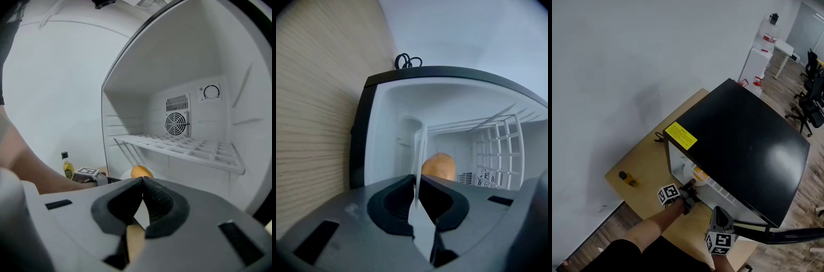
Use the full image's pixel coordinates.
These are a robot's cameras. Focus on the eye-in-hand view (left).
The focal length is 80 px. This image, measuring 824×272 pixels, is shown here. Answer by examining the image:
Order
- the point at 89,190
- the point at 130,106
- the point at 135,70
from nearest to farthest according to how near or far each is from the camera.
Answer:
the point at 89,190 → the point at 135,70 → the point at 130,106

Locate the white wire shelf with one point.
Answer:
(182, 149)

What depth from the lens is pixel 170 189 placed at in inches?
2.73

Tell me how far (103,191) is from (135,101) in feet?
1.110

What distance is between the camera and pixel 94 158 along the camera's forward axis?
0.551m

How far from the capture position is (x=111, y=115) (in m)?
0.304

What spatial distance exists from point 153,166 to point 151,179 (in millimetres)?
289

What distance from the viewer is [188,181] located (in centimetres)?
22.2

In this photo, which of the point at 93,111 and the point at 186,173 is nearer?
the point at 186,173

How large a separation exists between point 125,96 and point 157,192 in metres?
0.335

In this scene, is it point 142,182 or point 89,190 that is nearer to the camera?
point 89,190

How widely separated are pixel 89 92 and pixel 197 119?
0.637 meters

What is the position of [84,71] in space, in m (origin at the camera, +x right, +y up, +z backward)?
(-0.380, 0.455, -0.435)

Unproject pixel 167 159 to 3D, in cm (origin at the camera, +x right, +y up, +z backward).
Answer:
(12.5, -9.6, -29.8)

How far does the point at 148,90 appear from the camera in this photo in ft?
0.953

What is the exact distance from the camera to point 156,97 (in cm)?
31.0

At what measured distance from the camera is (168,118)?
0.887 feet

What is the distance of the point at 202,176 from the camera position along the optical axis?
0.183m
